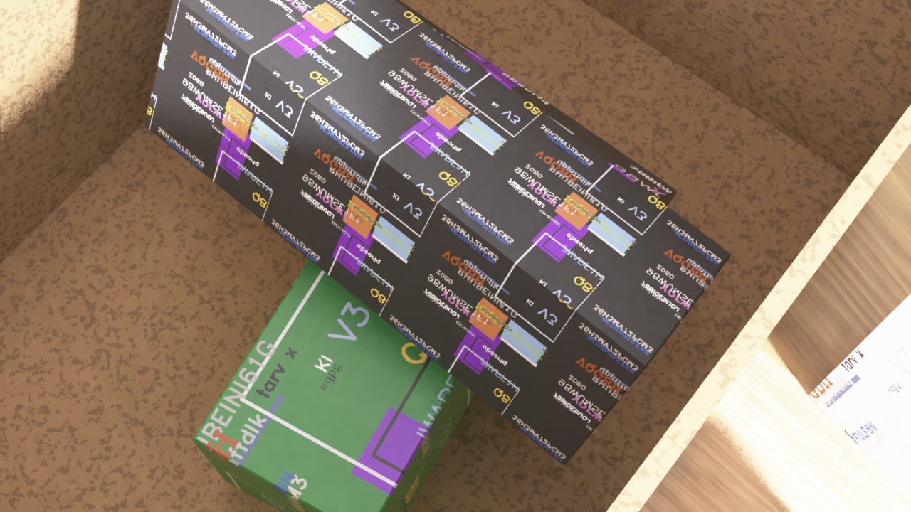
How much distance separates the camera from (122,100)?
0.560m

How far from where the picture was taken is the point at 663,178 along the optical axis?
1.895 feet

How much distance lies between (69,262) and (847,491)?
14.28 inches

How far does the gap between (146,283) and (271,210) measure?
0.130 m

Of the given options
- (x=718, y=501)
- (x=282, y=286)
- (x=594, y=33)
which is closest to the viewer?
(x=718, y=501)

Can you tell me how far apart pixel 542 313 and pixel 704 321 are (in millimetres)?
171

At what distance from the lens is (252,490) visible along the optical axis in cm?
49.9

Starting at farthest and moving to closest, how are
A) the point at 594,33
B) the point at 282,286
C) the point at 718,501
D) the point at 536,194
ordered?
the point at 594,33
the point at 282,286
the point at 718,501
the point at 536,194

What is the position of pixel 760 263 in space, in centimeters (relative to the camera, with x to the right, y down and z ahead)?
(14.1, 0.3, 56.1)

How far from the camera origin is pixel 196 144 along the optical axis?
0.456 meters

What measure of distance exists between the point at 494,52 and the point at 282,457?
9.75 inches

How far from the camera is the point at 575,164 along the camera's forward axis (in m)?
0.439

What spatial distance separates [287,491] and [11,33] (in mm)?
205

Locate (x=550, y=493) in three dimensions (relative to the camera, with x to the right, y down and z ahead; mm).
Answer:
(41, 102, 520)

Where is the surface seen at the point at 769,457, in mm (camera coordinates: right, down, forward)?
(137, 88, 529)

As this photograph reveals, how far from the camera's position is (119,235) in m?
0.565

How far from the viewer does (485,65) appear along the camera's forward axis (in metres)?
0.540

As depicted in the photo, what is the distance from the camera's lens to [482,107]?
1.448 ft

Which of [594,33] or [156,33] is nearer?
[156,33]

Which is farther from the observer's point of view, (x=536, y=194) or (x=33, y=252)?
(x=33, y=252)

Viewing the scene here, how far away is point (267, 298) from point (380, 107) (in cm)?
16.1

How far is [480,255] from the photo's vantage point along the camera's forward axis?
1.326 ft
